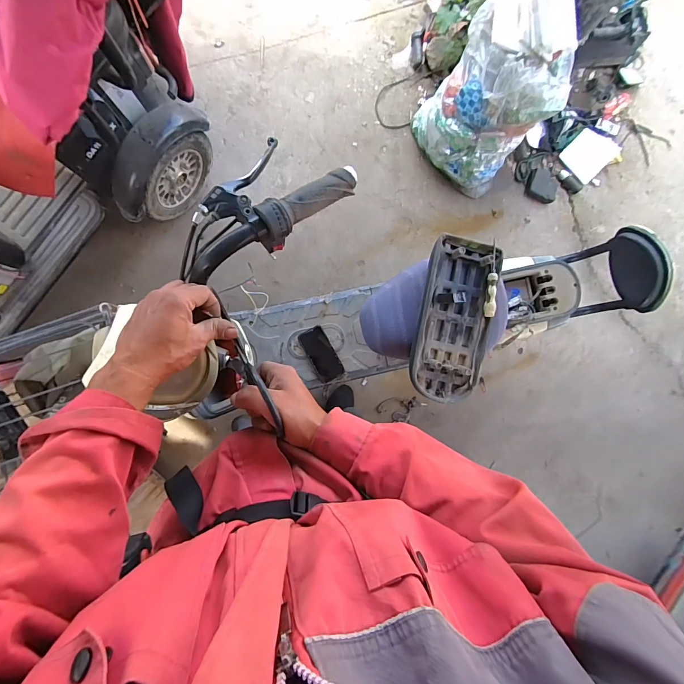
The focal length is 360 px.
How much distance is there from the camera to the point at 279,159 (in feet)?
4.224

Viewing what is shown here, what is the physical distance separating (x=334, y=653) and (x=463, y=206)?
1.397 metres

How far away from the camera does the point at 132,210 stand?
1.025 m

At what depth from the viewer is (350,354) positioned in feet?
3.354

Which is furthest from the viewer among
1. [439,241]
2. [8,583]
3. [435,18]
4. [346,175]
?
[435,18]

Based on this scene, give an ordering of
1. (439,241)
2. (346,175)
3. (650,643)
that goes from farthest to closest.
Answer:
(439,241), (346,175), (650,643)

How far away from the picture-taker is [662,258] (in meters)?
0.655

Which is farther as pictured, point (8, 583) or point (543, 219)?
point (543, 219)

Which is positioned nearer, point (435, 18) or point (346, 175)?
point (346, 175)

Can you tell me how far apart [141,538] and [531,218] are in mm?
1444

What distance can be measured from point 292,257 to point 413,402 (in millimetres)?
695

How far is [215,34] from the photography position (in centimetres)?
124.5

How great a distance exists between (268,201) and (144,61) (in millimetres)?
821

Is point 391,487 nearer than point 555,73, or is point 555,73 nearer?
point 391,487

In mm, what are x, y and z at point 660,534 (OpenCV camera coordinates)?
(984, 593, 1150)

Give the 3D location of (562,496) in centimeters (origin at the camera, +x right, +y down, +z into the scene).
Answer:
(75.9, 53.3, 127.0)

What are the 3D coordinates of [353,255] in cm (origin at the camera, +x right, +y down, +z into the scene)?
(4.2, -32.2, 133.5)

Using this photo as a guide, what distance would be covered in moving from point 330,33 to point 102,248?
3.623ft

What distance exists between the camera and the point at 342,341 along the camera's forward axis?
1.020m

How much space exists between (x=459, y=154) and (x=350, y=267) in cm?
52.0

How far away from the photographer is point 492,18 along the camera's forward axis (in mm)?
935

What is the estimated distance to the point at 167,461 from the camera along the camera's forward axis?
1.208 meters

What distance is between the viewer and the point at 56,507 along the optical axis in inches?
10.86
